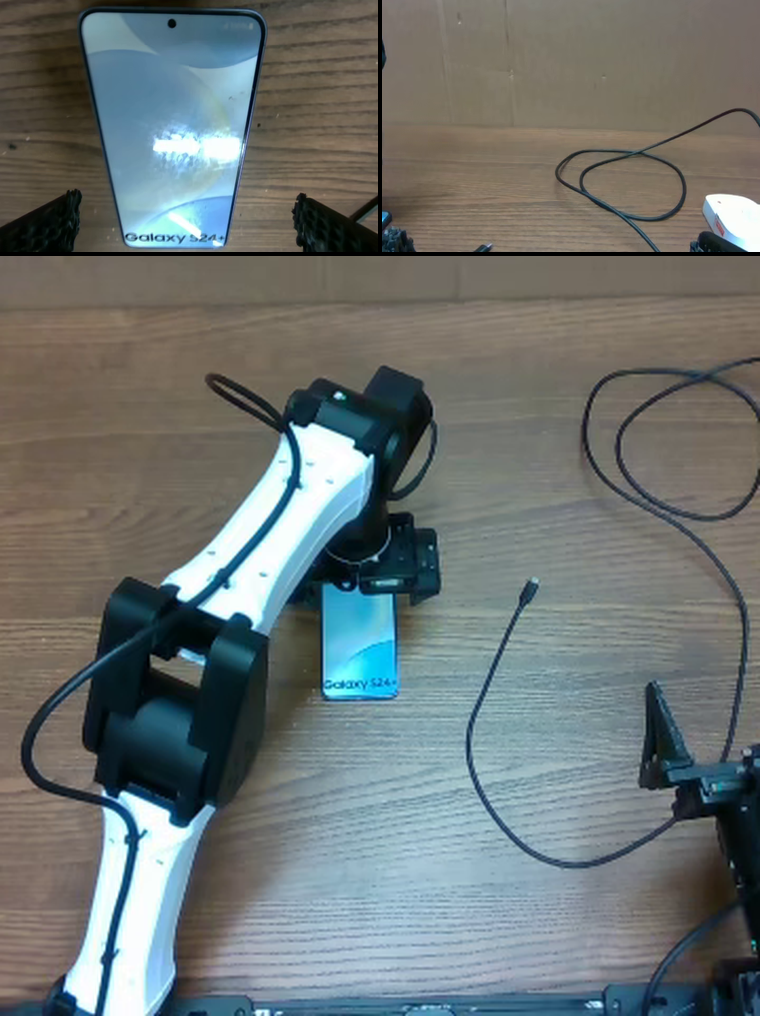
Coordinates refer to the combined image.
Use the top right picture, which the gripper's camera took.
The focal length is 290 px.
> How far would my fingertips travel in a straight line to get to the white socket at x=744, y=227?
The gap is 28.3 centimeters.
